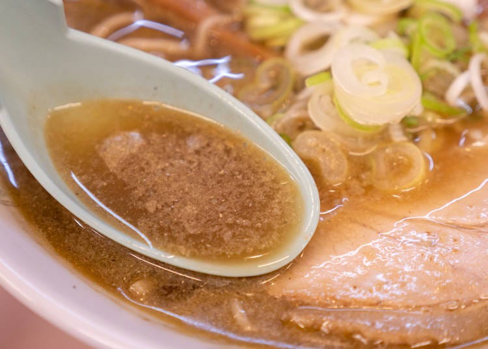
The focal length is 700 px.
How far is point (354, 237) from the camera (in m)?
0.153
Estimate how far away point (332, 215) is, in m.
0.157
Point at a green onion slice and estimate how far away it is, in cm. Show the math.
Pixel: (354, 122)
Edges: (332, 99), (377, 131)
Apparent span = √((377 - 332)² + (131 - 99)²) = 55 px
Real span ≈ 1.3 cm
Depth = focal length × real span / apparent span = 700 × 1.3 / 55 = 16.5 cm
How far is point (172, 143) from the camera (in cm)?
16.0
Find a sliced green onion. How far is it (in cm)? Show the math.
Pixel: (269, 86)
Edges: (252, 109), (287, 61)
Apparent span = √((287 - 252)² + (109 - 61)²) = 59 px
Real span ≈ 1.5 cm
Depth = focal length × real span / apparent span = 700 × 1.5 / 59 = 17.8 cm
